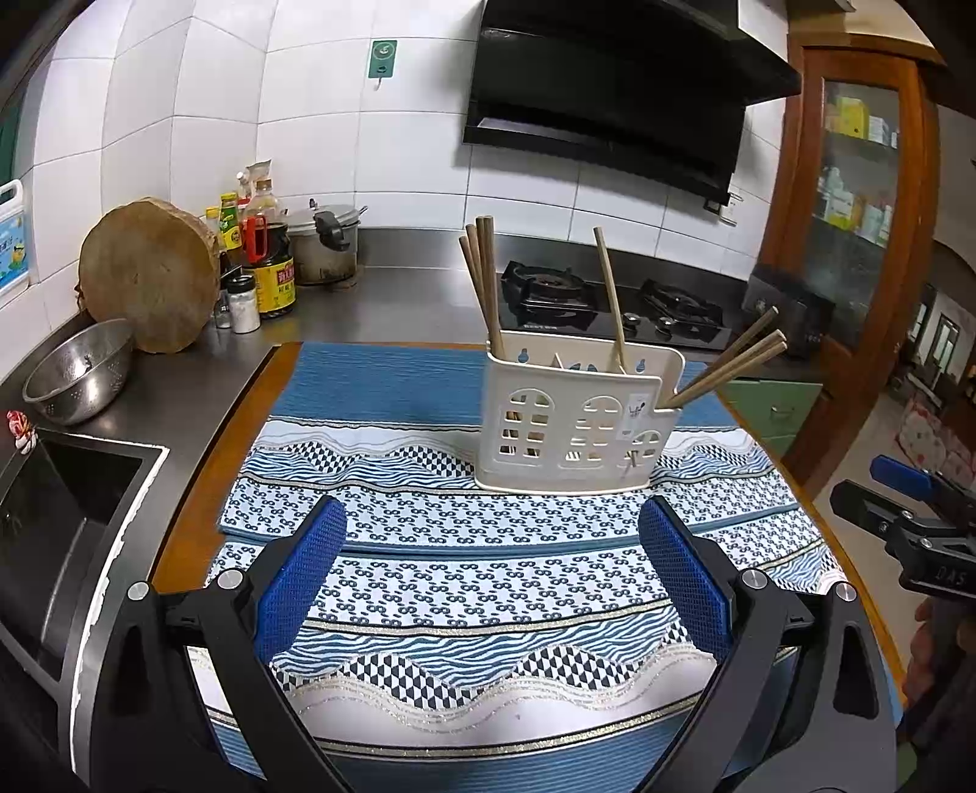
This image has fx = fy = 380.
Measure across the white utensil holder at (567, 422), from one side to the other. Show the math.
Actual size ≈ 15.2 cm
Edge pixels: (572, 493), (587, 339)
Size in pixels = √((587 - 572)² + (493 - 339)²) = 155 px
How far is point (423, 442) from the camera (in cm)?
40.7
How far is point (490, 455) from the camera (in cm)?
34.1
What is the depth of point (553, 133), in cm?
84.9
